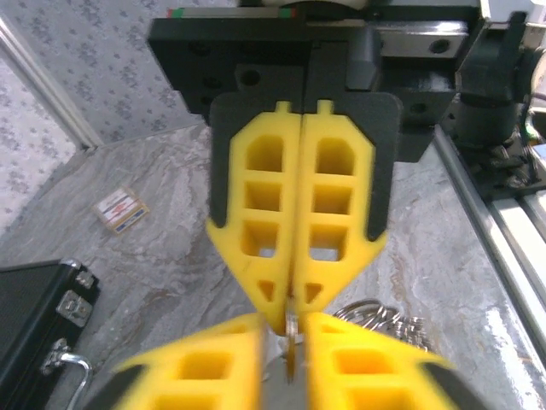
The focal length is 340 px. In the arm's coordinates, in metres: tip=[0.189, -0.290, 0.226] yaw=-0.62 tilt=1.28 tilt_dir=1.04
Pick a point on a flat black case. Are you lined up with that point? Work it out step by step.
Flat black case: pixel (34, 328)
Where the gripper would land if it went straight down: (281, 331)
Offset right in the picture ≈ -0.296 m
Offset up in the picture ≈ 0.112 m
Picture right, in the arm's axes = (cos(yaw), sin(yaw)) = (cos(-0.62), sin(-0.62)) = (0.814, -0.581)
Picture up, in the arm's axes = (-sin(yaw), cos(yaw)) = (0.581, 0.814)
Move = offset right × picture right + offset up × picture up = -0.296 × (0.814, -0.581) + 0.112 × (0.581, 0.814) = (-0.176, 0.263) m
New position = tip + move = (0.189, -0.290) + (-0.176, 0.263) = (0.013, -0.027) m
Distance to move = √((-0.176)² + 0.263²) = 0.316 m
Lined up (within 0.02 m)? 0.316 ≥ 0.02, so no
